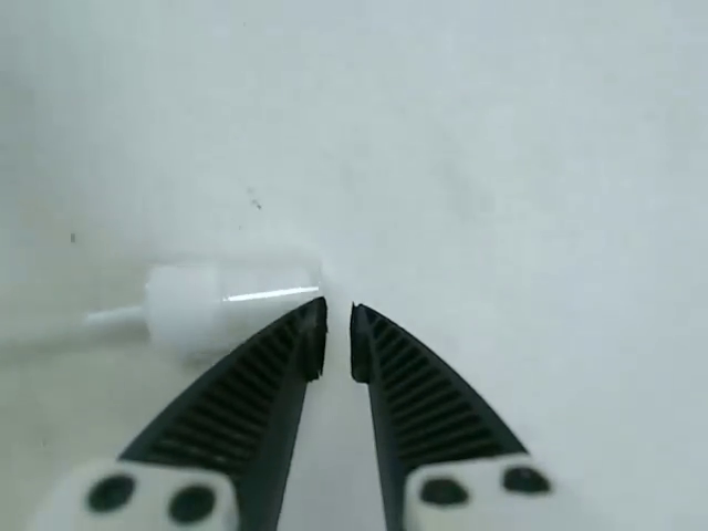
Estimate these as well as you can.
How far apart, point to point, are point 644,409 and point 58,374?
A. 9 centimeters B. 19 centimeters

B

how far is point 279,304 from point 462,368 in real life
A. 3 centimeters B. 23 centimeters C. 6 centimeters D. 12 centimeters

C

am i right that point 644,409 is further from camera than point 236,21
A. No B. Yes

B

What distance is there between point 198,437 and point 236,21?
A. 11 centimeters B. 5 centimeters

A

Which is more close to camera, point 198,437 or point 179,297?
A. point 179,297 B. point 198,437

B

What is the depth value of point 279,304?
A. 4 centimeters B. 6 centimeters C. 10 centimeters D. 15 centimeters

D

